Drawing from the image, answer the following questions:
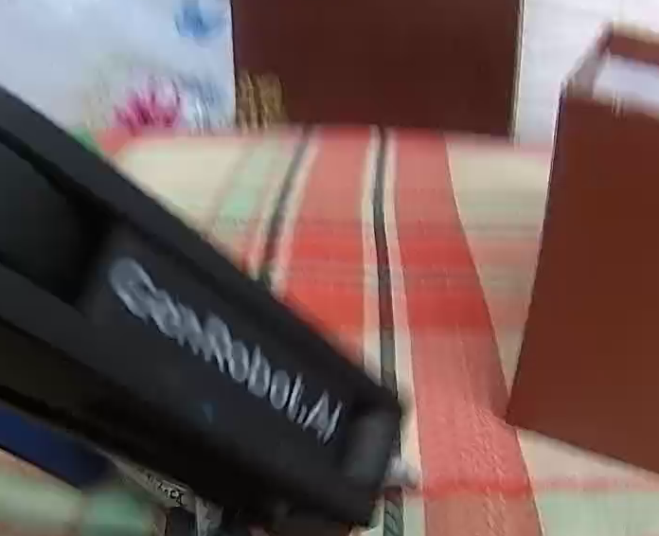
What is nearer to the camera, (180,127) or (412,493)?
(412,493)

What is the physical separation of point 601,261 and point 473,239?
0.539 feet

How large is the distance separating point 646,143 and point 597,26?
393mm

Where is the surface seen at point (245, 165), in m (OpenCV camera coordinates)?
(-0.047, -0.060, 0.403)

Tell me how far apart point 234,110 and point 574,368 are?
365 millimetres

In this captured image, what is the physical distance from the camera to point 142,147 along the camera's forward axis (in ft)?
1.429

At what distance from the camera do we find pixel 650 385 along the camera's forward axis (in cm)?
17.1

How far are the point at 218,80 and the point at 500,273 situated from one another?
27.1cm

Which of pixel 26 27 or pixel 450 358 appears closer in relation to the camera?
pixel 450 358

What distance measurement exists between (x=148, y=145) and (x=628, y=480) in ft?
1.165

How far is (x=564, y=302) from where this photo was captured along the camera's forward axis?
174 mm

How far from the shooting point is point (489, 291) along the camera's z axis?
0.942 ft

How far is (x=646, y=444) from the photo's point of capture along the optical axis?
0.178 meters

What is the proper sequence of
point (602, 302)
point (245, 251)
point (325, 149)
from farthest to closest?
point (325, 149) → point (245, 251) → point (602, 302)

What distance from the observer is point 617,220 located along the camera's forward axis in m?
0.158

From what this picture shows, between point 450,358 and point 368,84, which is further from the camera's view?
point 368,84

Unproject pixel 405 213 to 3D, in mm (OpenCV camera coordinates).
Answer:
(39, -28, 353)

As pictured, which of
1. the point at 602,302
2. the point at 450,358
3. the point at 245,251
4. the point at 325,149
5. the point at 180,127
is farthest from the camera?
the point at 180,127

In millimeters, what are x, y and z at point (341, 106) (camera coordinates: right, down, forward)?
(10, -114, 491)

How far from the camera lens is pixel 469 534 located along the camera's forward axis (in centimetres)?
16.8

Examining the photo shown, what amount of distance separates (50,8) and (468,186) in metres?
0.316

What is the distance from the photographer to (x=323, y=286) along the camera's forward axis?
28.3 cm

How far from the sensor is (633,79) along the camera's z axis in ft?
0.969
